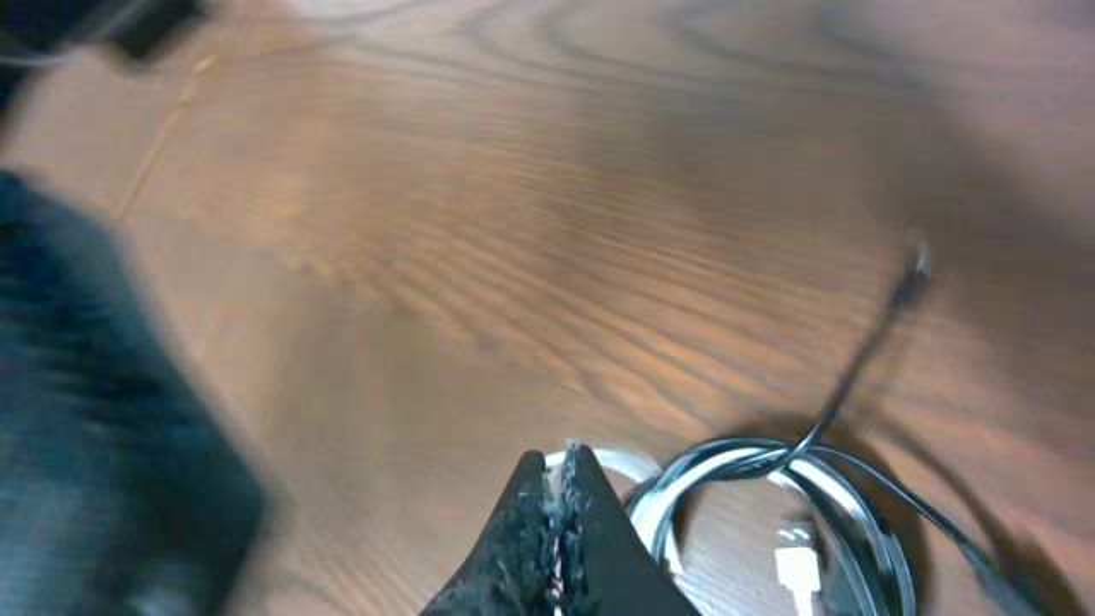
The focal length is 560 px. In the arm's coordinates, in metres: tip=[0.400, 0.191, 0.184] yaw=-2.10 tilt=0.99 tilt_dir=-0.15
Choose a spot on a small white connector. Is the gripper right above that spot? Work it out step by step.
Small white connector: at (796, 555)
Where the gripper would land: (755, 554)
Gap right in the image: about 0.017 m
Gap up in the image: about -0.001 m
Image right, in the arm's axes = (cos(yaw), sin(yaw)) = (cos(-2.10), sin(-2.10)) = (-0.505, -0.863)
Image up, in the arm's axes = (-sin(yaw), cos(yaw)) = (0.863, -0.505)
Move = gap right * image right + gap up * image up = 0.017 * (-0.505, -0.863) + (-0.001) * (0.863, -0.505) = (-0.009, -0.014) m
Goal = tip + move = (0.400, 0.191) + (-0.009, -0.014) = (0.391, 0.177) m
Length of the move = sqrt((-0.009)^2 + (-0.014)^2) = 0.017 m
Lined up (within 0.02 m)? 0.017 < 0.02, so yes
